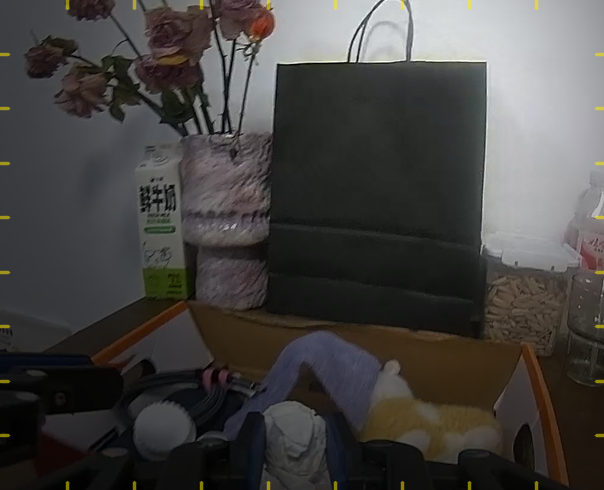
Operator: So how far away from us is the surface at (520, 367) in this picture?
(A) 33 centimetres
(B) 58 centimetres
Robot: A
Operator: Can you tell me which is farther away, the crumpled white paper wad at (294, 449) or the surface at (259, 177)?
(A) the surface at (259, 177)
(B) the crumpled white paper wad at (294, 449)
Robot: A
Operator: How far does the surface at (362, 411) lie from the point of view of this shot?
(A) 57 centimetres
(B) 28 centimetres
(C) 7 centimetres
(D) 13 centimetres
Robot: B
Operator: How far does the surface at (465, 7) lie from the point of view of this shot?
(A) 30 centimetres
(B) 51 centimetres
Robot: B
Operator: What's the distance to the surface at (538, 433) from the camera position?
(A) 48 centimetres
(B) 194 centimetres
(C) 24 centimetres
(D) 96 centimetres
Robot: C
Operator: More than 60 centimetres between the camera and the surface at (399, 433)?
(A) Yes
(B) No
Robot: B
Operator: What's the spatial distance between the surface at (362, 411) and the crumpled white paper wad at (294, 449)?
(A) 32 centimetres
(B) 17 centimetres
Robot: B
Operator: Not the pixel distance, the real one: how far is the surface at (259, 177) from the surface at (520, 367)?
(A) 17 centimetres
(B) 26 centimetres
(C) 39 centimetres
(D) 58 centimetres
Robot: C
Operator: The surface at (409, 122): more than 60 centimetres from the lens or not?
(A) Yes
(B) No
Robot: B
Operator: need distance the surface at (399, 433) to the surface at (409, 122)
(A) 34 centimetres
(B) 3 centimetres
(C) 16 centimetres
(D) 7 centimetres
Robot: A
